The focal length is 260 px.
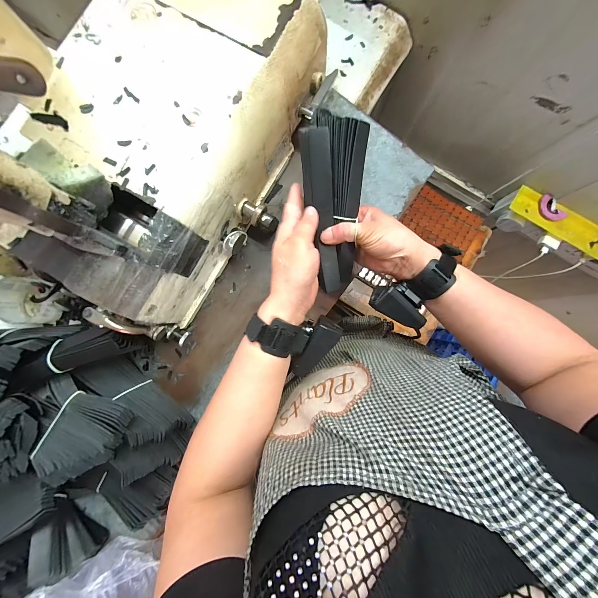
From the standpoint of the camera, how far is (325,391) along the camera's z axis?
10.69 inches

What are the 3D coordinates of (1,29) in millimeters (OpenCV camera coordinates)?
(-291, -264, 254)

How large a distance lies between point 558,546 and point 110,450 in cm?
39.6

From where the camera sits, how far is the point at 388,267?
308mm

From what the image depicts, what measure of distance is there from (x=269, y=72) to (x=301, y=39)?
6.6cm

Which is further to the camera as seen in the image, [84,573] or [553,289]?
[553,289]

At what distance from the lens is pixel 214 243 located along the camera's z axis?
372mm

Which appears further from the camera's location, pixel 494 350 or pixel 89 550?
pixel 89 550

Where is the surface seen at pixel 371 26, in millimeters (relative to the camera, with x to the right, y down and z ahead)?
(124, -465, 444)

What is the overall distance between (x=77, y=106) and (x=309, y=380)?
1.375ft

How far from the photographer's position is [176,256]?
31.6 centimetres

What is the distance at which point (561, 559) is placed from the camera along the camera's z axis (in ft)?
0.383

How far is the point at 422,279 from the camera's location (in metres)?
0.288

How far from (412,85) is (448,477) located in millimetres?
695

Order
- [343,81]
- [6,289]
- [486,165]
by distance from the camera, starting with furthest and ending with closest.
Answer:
[486,165] → [343,81] → [6,289]

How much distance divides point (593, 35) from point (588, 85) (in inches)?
2.84

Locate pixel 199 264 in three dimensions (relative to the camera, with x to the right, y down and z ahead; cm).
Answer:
(-14.0, -4.8, 36.5)

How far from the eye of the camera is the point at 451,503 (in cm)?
14.3

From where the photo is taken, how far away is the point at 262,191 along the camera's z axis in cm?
42.1

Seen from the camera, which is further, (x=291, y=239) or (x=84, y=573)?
(x=84, y=573)

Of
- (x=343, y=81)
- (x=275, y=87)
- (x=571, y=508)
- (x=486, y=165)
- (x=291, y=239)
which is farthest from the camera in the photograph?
(x=486, y=165)

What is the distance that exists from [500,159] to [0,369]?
3.146 feet

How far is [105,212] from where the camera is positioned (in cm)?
29.3
